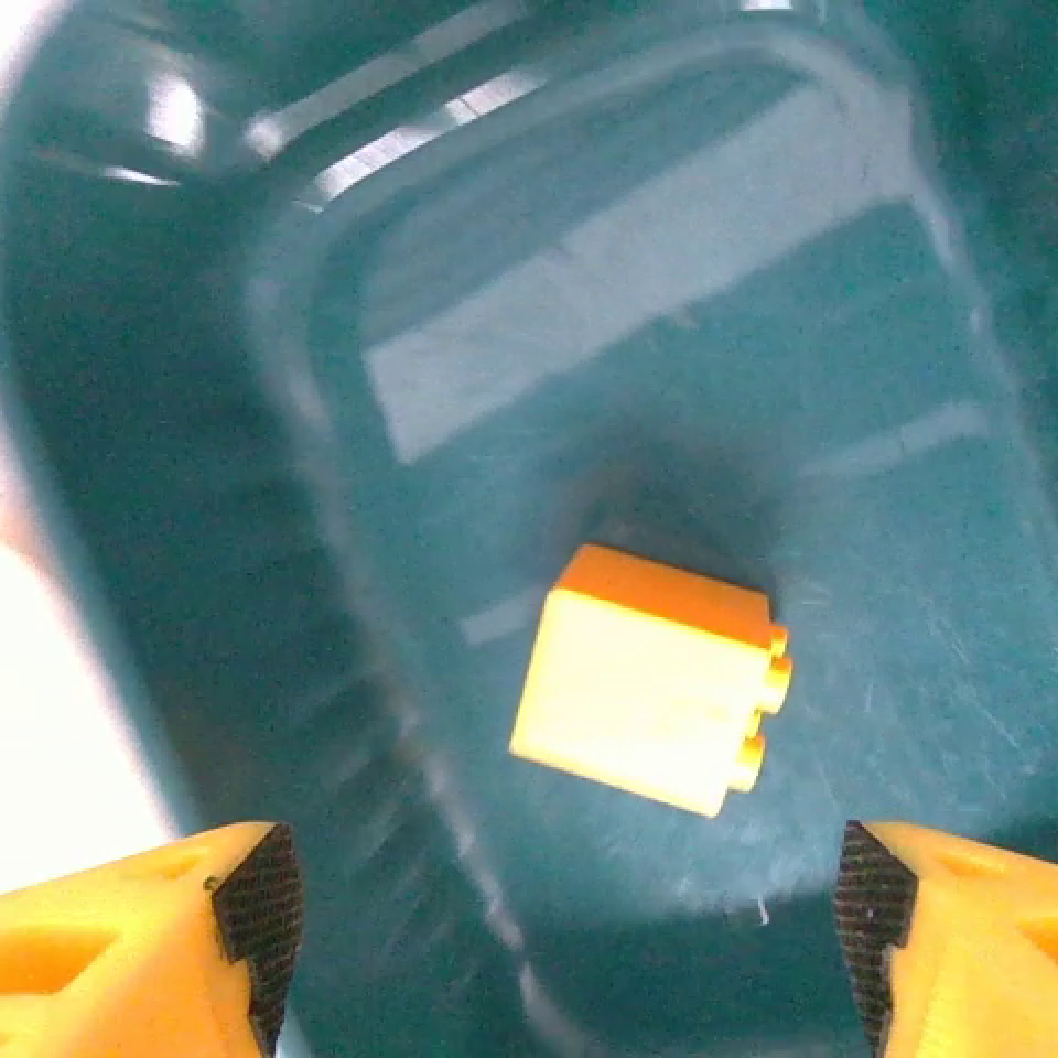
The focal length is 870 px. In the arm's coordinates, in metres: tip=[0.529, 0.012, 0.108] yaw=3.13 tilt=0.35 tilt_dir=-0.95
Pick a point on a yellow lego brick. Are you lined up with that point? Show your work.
Yellow lego brick: pixel (660, 666)
Going straight down, the gripper lands at: (638, 688)
Error right in the picture: about 0.004 m
Error up in the picture: about 0.004 m
Picture right, in the arm's axes = (cos(yaw), sin(yaw)) = (cos(3.13), sin(3.13)) = (-1.000, 0.012)
Picture up, in the arm's axes = (-sin(yaw), cos(yaw)) = (-0.012, -1.000)
Move = error right * picture right + error up * picture up = 0.004 * (-1.000, 0.012) + 0.004 * (-0.012, -1.000) = (-0.004, -0.004) m
New position = tip + move = (0.529, 0.012) + (-0.004, -0.004) = (0.525, 0.008) m
Distance to move = sqrt((-0.004)^2 + (-0.004)^2) = 0.006 m
Lined up (within 0.02 m)? 0.006 < 0.02, so yes
